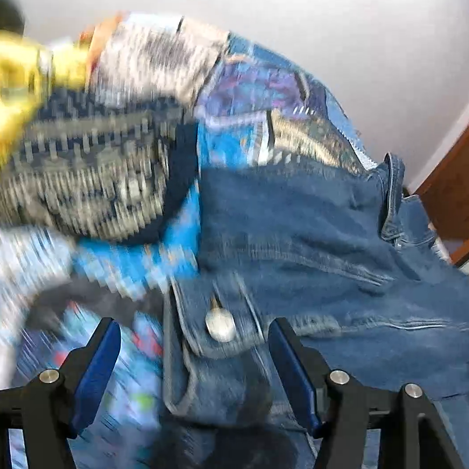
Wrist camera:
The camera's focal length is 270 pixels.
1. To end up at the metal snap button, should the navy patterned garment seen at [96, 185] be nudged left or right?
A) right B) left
A
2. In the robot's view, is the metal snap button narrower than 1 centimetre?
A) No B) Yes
A
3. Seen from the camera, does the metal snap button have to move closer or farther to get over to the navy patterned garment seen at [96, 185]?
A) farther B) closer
A
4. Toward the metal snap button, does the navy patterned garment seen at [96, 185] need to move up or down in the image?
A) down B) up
A
